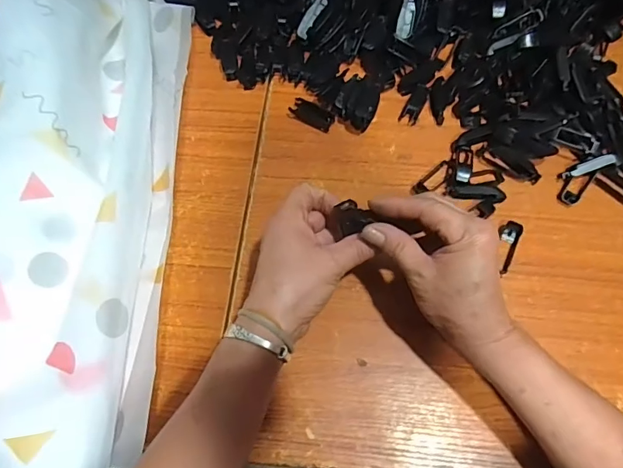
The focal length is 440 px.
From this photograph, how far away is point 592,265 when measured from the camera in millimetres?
406

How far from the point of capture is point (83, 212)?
1.372ft

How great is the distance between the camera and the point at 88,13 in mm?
455

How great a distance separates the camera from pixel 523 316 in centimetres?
39.0

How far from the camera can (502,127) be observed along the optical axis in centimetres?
44.2

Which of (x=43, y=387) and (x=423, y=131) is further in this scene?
(x=423, y=131)

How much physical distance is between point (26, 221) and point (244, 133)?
220mm

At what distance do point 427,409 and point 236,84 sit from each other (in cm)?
38.8

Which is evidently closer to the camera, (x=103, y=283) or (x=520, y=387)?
(x=520, y=387)

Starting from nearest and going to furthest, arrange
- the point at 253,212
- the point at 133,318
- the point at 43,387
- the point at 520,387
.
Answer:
the point at 520,387, the point at 43,387, the point at 133,318, the point at 253,212

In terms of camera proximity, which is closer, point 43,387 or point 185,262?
point 43,387

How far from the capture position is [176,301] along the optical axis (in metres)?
0.406

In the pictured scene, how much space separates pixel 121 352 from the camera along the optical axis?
0.372m

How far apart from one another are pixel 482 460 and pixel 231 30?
0.505 metres

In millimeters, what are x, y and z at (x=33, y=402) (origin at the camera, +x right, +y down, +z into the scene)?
(-217, 132, 345)

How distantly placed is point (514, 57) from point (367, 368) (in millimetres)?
360

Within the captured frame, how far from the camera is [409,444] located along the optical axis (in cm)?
35.2

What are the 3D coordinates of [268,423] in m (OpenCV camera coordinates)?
(-0.035, 0.156, 0.360)

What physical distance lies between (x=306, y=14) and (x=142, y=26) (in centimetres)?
18.5

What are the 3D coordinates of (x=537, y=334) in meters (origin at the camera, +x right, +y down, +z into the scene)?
(0.199, 0.089, 0.383)

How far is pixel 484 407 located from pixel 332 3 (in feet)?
1.395

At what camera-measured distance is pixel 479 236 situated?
30.1 centimetres

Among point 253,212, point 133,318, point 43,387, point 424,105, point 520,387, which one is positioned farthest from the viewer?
point 424,105
